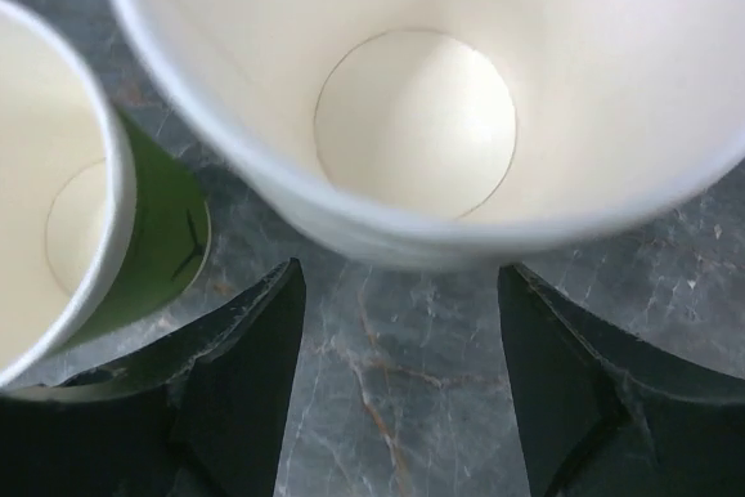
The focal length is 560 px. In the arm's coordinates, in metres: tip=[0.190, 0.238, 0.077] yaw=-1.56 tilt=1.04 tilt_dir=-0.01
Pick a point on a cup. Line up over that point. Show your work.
Cup: pixel (35, 215)
Going straight down, the gripper lands at: (395, 280)
Gap right in the image ≈ -0.135 m
Gap up in the image ≈ 0.023 m
Image right, in the arm's axes = (cos(yaw), sin(yaw)) = (cos(-1.56), sin(-1.56)) = (0.011, -1.000)
Image up, in the arm's axes = (-sin(yaw), cos(yaw)) = (1.000, 0.011)
Move = gap right × image right + gap up × image up = -0.135 × (0.011, -1.000) + 0.023 × (1.000, 0.011) = (0.022, 0.135) m
Goal = tip + move = (0.190, 0.238) + (0.022, 0.135) = (0.212, 0.373) m
Length of the move = √(0.022² + 0.135²) = 0.137 m
Already lined up (within 0.02 m)? 0.137 ≥ 0.02, so no
